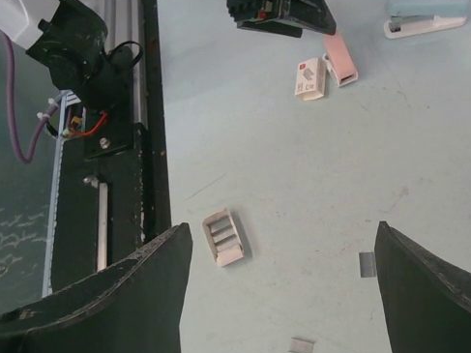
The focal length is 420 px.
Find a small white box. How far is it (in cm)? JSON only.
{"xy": [309, 83], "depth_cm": 52.5}
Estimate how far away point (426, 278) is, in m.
0.097
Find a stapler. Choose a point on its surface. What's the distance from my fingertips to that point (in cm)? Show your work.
Where the fingertips would meet: at (282, 235), depth: about 14.9 cm
Stapler: at (429, 11), depth: about 52.1 cm
Forward = object depth - fingertip depth = 52.1 - 14.9 = 37.2 cm
Right of the fingertips: about 18.1 cm
Down from the fingertips: about -23.9 cm
Distance = sqrt(forward^2 + right^2 + down^2) = sqrt(37.2^2 + 18.1^2 + (-23.9)^2) = 47.8 cm
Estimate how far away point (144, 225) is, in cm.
50.0
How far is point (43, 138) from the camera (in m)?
0.601
